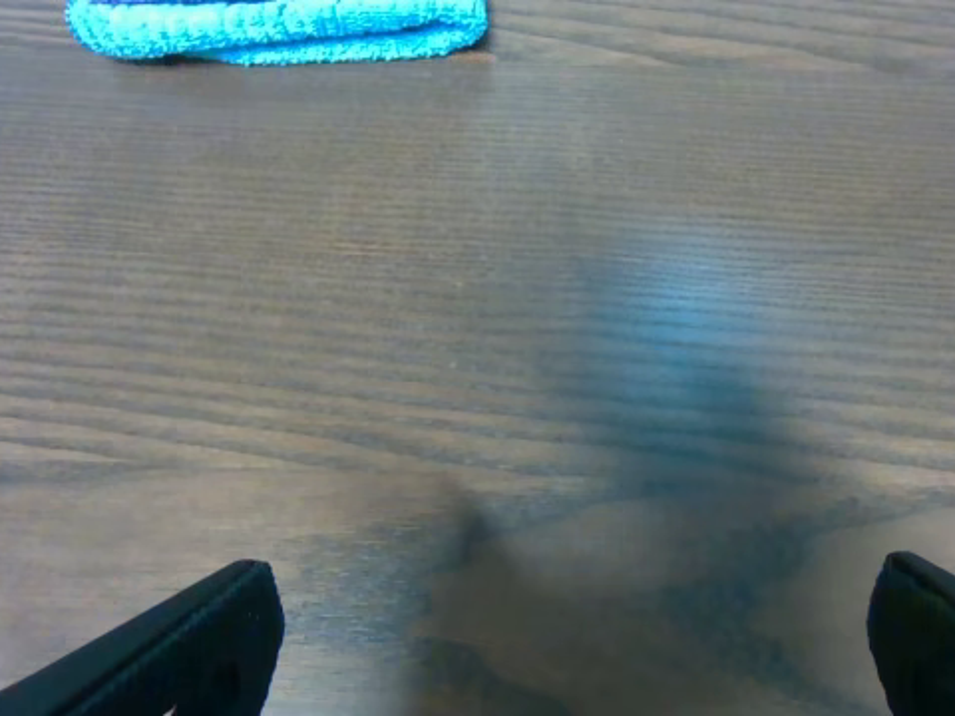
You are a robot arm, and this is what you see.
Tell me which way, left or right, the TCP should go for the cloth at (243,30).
left

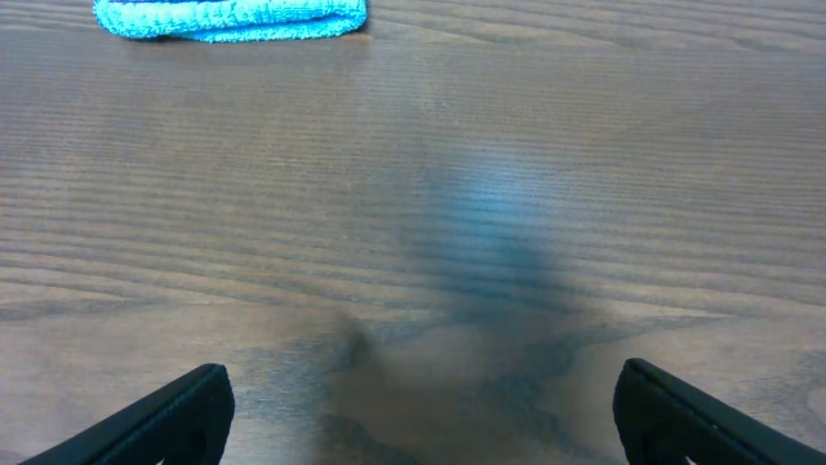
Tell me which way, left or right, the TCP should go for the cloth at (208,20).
left

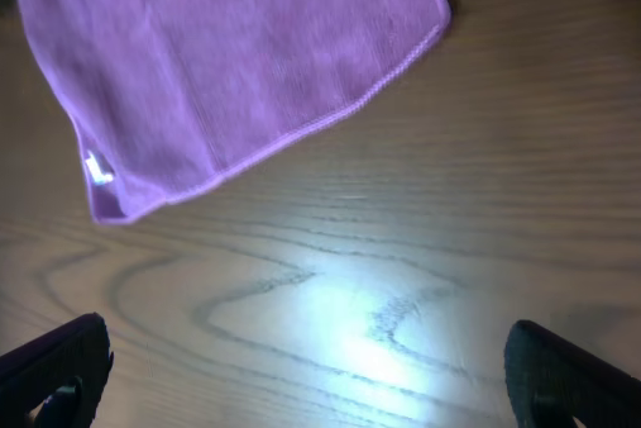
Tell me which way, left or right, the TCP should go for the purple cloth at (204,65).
left

